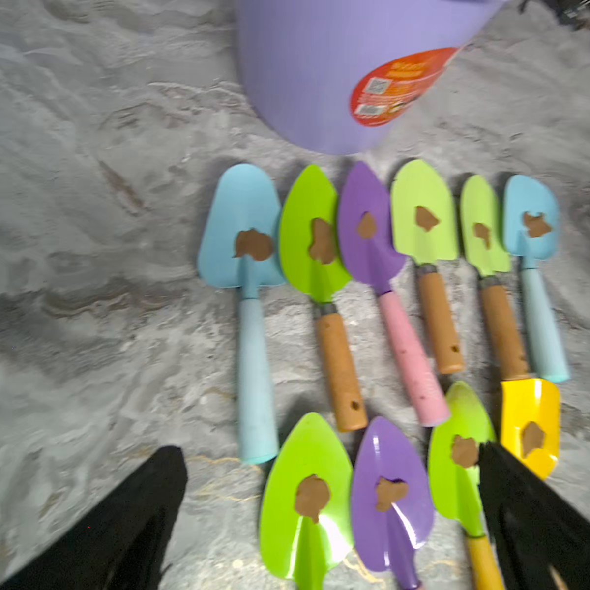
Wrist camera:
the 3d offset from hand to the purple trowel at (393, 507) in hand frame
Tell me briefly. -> 4.5 cm to the right, 17.6 cm down and 9.2 cm forward to get there.
